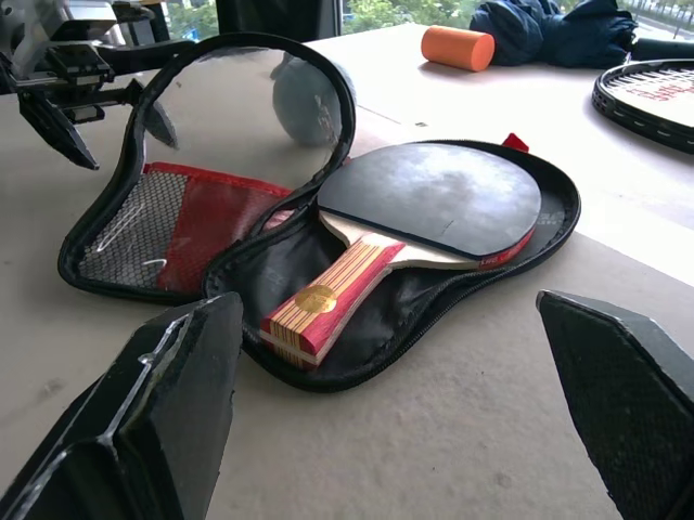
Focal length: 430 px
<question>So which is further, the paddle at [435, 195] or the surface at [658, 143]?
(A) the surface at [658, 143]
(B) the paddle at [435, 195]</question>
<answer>(A) the surface at [658, 143]</answer>
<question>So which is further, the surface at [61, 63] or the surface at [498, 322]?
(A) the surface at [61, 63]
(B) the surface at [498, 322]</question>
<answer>(A) the surface at [61, 63]</answer>
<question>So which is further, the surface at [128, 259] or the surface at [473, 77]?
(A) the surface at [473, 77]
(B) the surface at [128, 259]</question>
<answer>(A) the surface at [473, 77]</answer>
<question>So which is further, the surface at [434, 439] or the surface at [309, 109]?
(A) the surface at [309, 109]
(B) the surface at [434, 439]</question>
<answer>(A) the surface at [309, 109]</answer>
